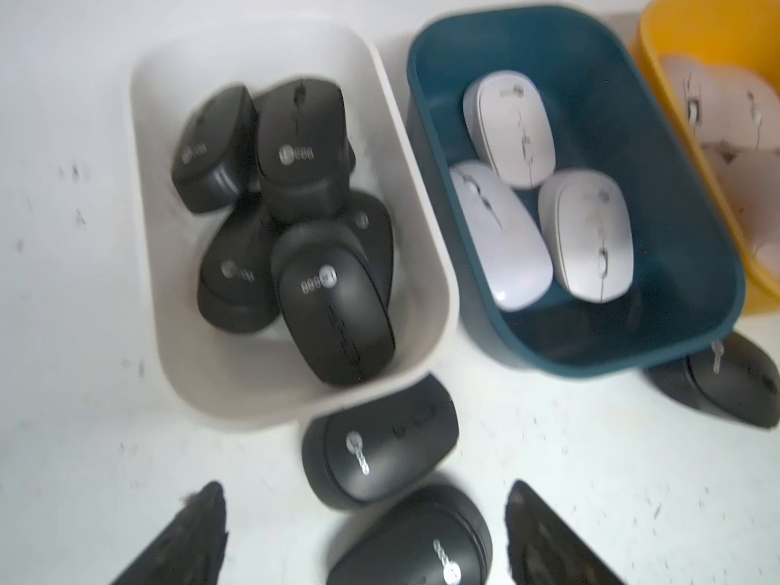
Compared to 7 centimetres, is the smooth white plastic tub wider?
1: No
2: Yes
2

